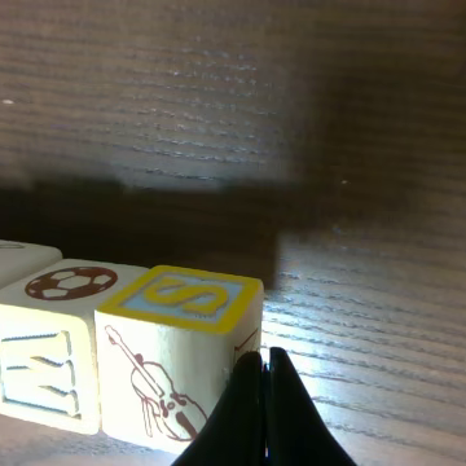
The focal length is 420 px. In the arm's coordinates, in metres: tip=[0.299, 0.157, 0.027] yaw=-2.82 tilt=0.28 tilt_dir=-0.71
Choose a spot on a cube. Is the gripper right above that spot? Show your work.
Cube: at (177, 324)
Spot straight below the gripper: (271, 318)
Offset right in the picture ≈ -0.013 m
Offset up in the picture ≈ 0.017 m
Picture right, in the arm's axes = (cos(yaw), sin(yaw)) = (cos(-2.82), sin(-2.82)) = (-0.949, -0.316)
Picture up, in the arm's axes = (-sin(yaw), cos(yaw)) = (0.316, -0.949)
Move = offset right × picture right + offset up × picture up = -0.013 × (-0.949, -0.316) + 0.017 × (0.316, -0.949) = (0.018, -0.012) m
Goal = tip + move = (0.299, 0.157) + (0.018, -0.012) = (0.317, 0.145) m
Distance to move = √(0.018² + (-0.012)²) = 0.022 m
Lined up (within 0.02 m)? 0.022 ≥ 0.02, so no
